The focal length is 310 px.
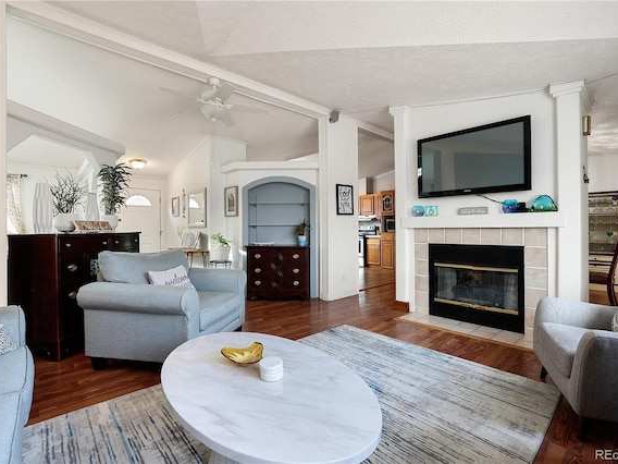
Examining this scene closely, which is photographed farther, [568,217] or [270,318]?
[270,318]

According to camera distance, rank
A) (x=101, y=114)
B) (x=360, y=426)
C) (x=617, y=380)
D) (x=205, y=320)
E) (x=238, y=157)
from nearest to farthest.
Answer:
(x=360, y=426) < (x=617, y=380) < (x=205, y=320) < (x=101, y=114) < (x=238, y=157)

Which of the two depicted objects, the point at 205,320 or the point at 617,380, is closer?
the point at 617,380

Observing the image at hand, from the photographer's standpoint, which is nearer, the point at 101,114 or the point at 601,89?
the point at 601,89

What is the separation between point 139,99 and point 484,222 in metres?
4.51

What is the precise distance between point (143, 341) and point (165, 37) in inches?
96.3

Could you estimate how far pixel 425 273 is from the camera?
3.80m

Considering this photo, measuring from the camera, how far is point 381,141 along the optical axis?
5940 millimetres

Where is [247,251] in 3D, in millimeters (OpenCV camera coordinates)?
(-903, 283, 4672)

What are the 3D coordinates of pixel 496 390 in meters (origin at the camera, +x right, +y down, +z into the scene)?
(1.21, 1.02, 1.99)

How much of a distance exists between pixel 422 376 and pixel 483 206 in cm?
209

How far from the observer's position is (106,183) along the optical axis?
142 inches

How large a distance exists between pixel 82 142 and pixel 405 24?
418 cm

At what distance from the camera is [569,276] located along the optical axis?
2876 mm

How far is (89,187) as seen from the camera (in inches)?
196

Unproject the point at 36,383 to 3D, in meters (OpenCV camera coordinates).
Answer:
(-1.83, 1.02, 2.17)

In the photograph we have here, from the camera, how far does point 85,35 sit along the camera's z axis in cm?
256

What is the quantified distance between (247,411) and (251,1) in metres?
2.57

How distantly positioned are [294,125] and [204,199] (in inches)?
82.7

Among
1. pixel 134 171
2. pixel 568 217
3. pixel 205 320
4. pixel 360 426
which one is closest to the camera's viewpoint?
pixel 360 426

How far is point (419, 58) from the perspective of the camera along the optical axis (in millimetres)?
2764

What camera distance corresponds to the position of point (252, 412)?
111cm
